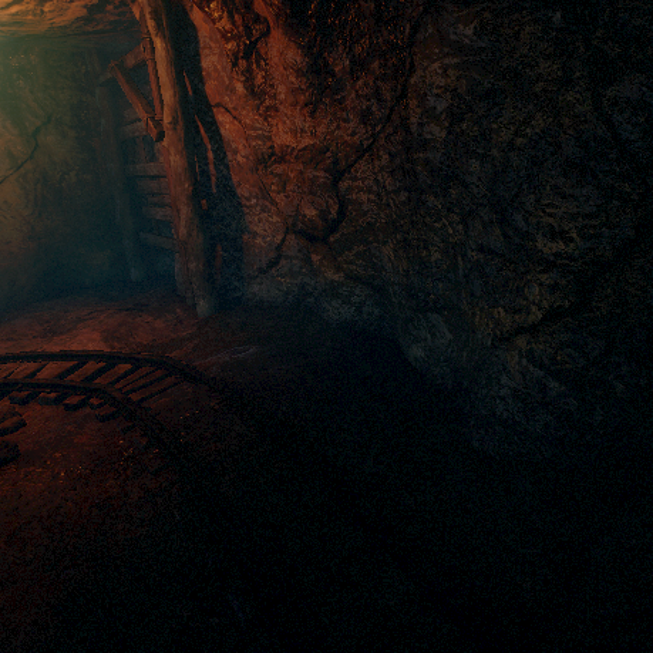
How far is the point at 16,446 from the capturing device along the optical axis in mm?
3977

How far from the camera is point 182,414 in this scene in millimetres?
4328

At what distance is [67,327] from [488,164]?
648 centimetres

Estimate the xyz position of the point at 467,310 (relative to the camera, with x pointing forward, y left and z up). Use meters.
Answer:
(4.01, -1.25, 0.15)

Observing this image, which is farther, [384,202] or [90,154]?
[90,154]

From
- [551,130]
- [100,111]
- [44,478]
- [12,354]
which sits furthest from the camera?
[100,111]

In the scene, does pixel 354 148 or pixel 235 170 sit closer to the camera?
pixel 354 148

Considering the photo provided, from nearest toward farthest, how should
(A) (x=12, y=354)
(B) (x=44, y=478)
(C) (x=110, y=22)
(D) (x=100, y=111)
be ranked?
(B) (x=44, y=478), (A) (x=12, y=354), (C) (x=110, y=22), (D) (x=100, y=111)

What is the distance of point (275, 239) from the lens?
6.75 m

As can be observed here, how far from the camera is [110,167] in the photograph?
893 centimetres

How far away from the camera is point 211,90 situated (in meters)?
6.19

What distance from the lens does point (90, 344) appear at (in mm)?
6133

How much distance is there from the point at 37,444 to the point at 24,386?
130cm

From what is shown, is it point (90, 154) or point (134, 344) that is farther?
point (90, 154)

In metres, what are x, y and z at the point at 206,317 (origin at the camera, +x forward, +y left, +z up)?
(7.13, 1.84, 0.16)

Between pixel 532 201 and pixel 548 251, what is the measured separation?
0.38 m

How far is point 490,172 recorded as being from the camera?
3.45 meters

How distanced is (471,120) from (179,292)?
6.06m

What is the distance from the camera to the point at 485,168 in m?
3.47

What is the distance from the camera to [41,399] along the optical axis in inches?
196

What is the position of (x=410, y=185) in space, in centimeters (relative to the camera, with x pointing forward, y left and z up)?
(429, -82, 138)

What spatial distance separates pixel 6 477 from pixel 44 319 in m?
4.31

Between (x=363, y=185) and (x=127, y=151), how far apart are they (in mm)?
6676
